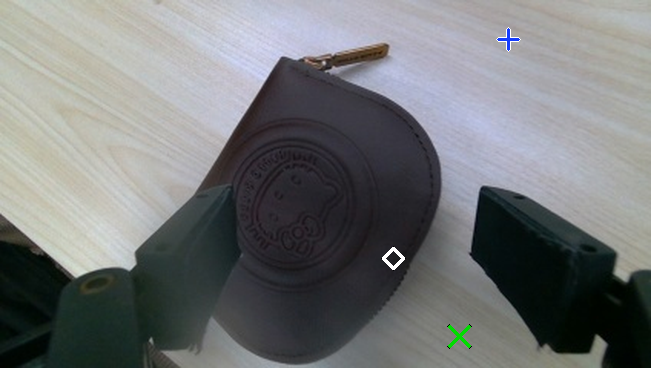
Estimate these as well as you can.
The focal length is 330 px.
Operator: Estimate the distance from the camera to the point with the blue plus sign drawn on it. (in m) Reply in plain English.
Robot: I'd say 0.135 meters.
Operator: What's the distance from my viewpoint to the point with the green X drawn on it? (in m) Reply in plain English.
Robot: 0.138 meters or so.
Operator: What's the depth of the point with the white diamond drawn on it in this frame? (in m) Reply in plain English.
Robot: I'd estimate 0.118 meters.
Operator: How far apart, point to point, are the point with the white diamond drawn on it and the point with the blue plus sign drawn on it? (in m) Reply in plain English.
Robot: Close to 0.101 meters.
